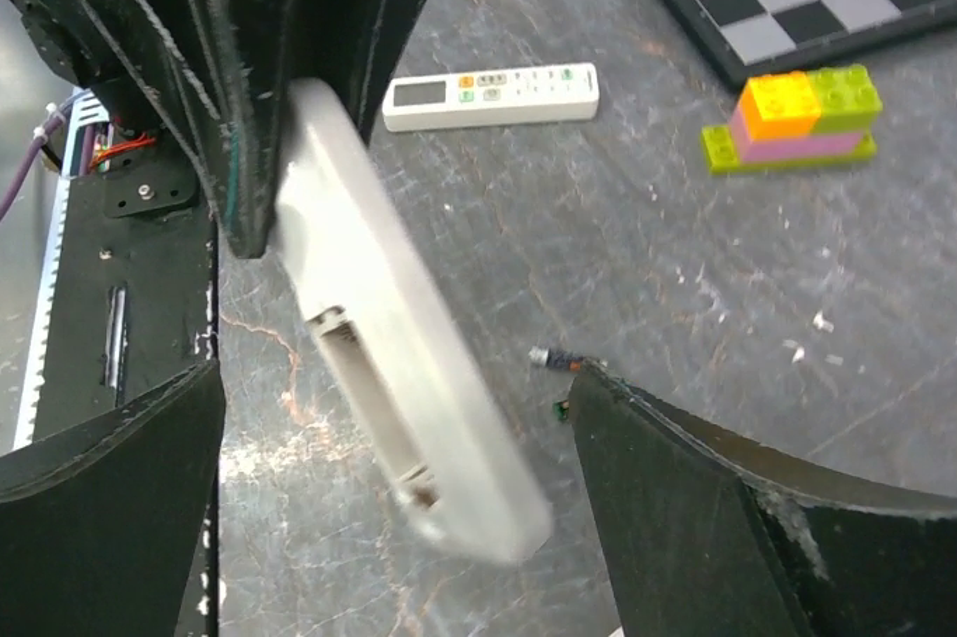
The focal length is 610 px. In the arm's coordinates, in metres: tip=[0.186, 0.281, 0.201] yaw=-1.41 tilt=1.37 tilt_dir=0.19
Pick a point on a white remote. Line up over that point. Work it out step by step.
White remote: pixel (491, 95)
Spot straight below the gripper: (396, 371)
Gap right in the picture: about 0.040 m
Gap up in the picture: about 0.263 m
Picture right, in the arm's axes = (cos(yaw), sin(yaw)) = (cos(-1.41), sin(-1.41)) = (0.160, -0.987)
Picture up, in the arm's axes = (-sin(yaw), cos(yaw)) = (0.987, 0.160)
Move = gap right * picture right + gap up * picture up = 0.040 * (0.160, -0.987) + 0.263 * (0.987, 0.160) = (0.266, 0.003) m
Target = tip + move = (0.186, 0.281) + (0.266, 0.003) = (0.452, 0.284) m
Length of the move = sqrt(0.266^2 + 0.003^2) = 0.266 m
Lined up before moving (within 0.02 m)? 0.266 >= 0.02, so no
